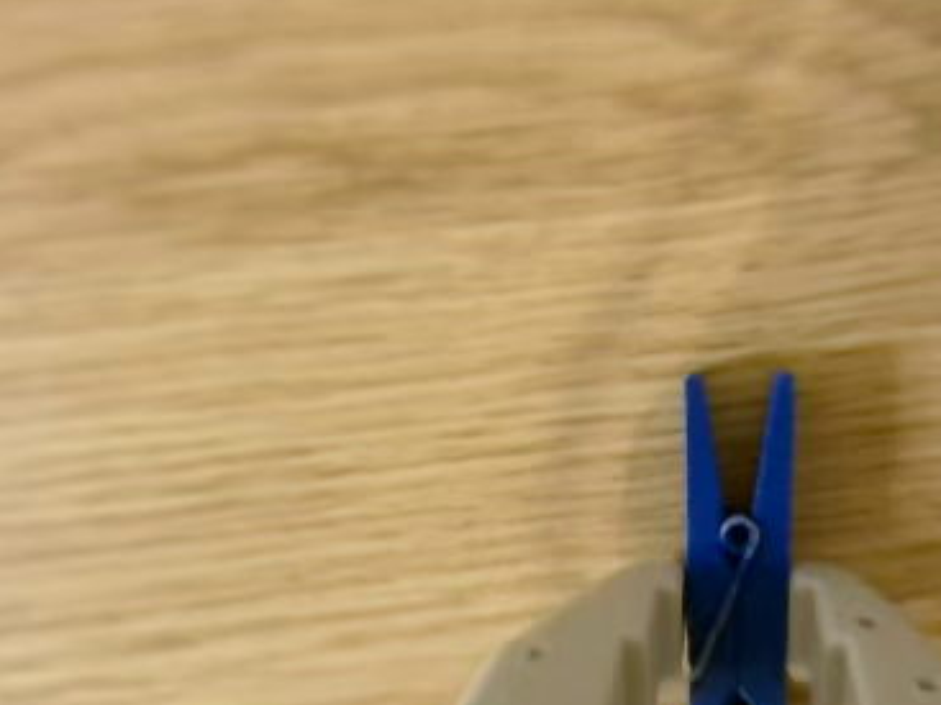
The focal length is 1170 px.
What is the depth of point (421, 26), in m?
0.12
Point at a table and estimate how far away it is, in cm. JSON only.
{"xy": [178, 293], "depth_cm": 13.0}
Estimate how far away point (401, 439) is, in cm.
13.3
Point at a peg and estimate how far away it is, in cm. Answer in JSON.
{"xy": [737, 598], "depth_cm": 12.5}
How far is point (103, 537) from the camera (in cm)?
13.3
